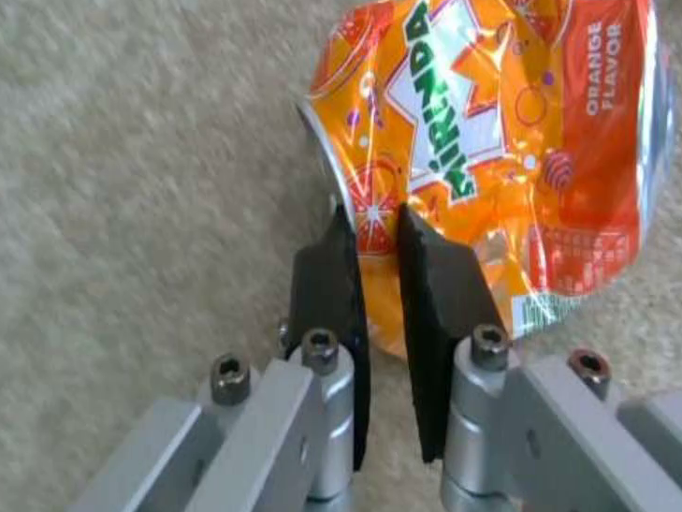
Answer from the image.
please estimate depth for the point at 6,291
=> 5.7 inches, roughly.
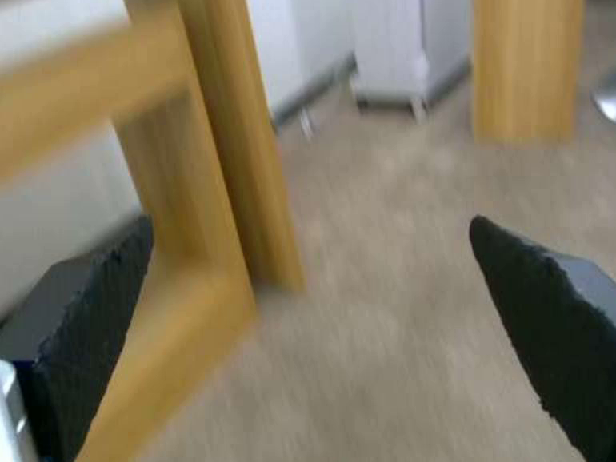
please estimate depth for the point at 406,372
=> 25.4 inches, roughly.
